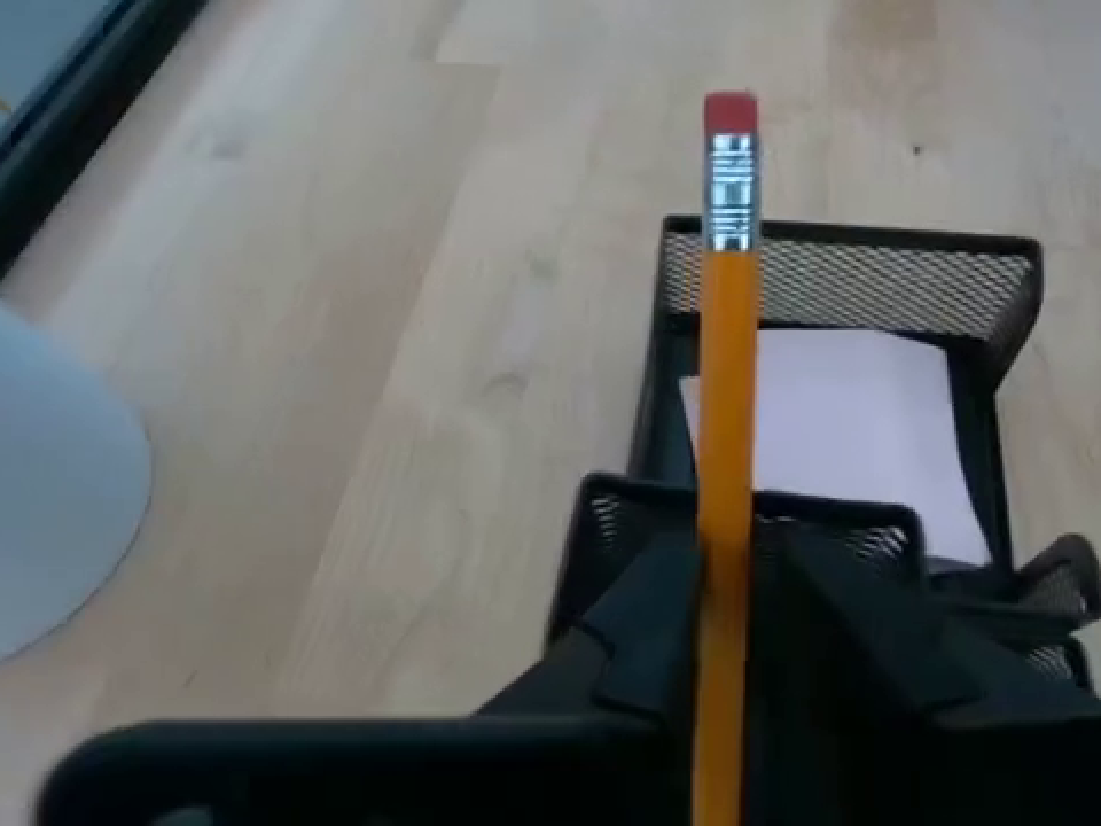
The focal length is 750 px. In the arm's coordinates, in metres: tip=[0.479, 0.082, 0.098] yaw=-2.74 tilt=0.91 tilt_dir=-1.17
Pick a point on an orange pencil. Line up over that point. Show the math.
Orange pencil: at (728, 365)
Spot straight below the gripper: (728, 550)
Gap right in the image ≈ -0.001 m
Gap up in the image ≈ 0.016 m
Image right, in the arm's axes = (cos(yaw), sin(yaw)) = (cos(-2.74), sin(-2.74)) = (-0.920, -0.391)
Image up, in the arm's axes = (-sin(yaw), cos(yaw)) = (0.391, -0.920)
Move = gap right * image right + gap up * image up = -0.001 * (-0.920, -0.391) + 0.016 * (0.391, -0.920) = (0.007, -0.014) m
Goal = tip + move = (0.479, 0.082) + (0.007, -0.014) = (0.486, 0.068) m
Length of the move = sqrt(0.007^2 + (-0.014)^2) = 0.016 m
Lined up already (within 0.02 m)? 0.016 < 0.02, so yes
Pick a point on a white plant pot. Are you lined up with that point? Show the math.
White plant pot: at (12, 480)
Spot straight below the gripper: (728, 550)
Gap right in the image ≈ -0.171 m
Gap up in the image ≈ 0.043 m
Image right, in the arm's axes = (cos(yaw), sin(yaw)) = (cos(-2.74), sin(-2.74)) = (-0.920, -0.391)
Image up, in the arm's axes = (-sin(yaw), cos(yaw)) = (0.391, -0.920)
Move = gap right * image right + gap up * image up = -0.171 * (-0.920, -0.391) + 0.043 * (0.391, -0.920) = (0.174, 0.027) m
Goal = tip + move = (0.479, 0.082) + (0.174, 0.027) = (0.653, 0.109) m
Length of the move = sqrt(0.174^2 + 0.027^2) = 0.176 m
Lined up (within 0.02 m)? 0.176 >= 0.02, so no
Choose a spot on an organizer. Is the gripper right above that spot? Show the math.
Organizer: at (852, 262)
Spot straight below the gripper: (728, 550)
Gap right in the image ≈ 0.042 m
Gap up in the image ≈ 0.103 m
Image right, in the arm's axes = (cos(yaw), sin(yaw)) = (cos(-2.74), sin(-2.74)) = (-0.920, -0.391)
Image up, in the arm's axes = (-sin(yaw), cos(yaw)) = (0.391, -0.920)
Move = gap right * image right + gap up * image up = 0.042 * (-0.920, -0.391) + 0.103 * (0.391, -0.920) = (0.002, -0.111) m
Goal = tip + move = (0.479, 0.082) + (0.002, -0.111) = (0.481, -0.029) m
Length of the move = sqrt(0.002^2 + (-0.111)^2) = 0.111 m
Lined up (within 0.02 m)? 0.111 >= 0.02, so no
